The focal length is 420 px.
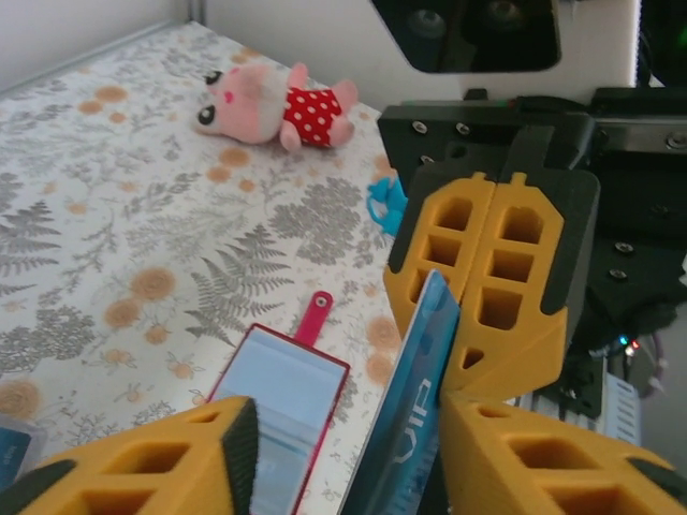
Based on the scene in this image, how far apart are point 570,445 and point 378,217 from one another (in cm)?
48.8

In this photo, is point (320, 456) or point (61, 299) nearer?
point (320, 456)

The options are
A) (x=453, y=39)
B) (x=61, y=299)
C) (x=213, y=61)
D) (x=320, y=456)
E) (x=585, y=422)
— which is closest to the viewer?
(x=453, y=39)

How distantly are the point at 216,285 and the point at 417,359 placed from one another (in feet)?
1.20

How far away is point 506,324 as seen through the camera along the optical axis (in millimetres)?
119

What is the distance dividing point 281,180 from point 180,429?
49.6 cm

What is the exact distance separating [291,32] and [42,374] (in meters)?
0.70

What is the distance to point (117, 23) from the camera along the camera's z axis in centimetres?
69.3

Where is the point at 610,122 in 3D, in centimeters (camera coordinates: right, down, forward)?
(8.0, -4.0, 12.3)

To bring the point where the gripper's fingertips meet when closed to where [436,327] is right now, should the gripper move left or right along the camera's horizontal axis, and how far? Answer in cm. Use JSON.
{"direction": "right", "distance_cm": 2.2}

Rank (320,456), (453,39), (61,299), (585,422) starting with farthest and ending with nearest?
(585,422)
(61,299)
(320,456)
(453,39)

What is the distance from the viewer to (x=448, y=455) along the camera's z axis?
8.3 centimetres

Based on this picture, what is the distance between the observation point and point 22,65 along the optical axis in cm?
59.4

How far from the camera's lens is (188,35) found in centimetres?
72.5

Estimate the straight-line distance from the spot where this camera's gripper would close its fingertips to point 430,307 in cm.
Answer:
3.1

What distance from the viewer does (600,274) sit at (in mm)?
156

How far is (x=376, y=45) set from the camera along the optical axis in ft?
2.42

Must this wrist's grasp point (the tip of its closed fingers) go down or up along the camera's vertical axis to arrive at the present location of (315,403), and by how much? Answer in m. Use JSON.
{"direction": "down", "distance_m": 0.093}

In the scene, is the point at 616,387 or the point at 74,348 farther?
the point at 616,387

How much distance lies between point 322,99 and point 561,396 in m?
0.46

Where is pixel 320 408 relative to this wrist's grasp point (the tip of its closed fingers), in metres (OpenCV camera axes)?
(-0.018, 0.097, 0.275)

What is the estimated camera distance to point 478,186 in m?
0.12

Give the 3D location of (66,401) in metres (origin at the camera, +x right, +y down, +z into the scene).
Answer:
(-0.219, 0.115, 0.335)

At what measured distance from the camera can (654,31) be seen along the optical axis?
0.18 m

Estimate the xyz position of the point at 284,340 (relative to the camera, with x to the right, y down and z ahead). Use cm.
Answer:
(-5.1, 7.9, 40.3)

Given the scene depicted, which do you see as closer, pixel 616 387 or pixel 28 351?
pixel 28 351

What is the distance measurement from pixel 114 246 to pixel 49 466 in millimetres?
417
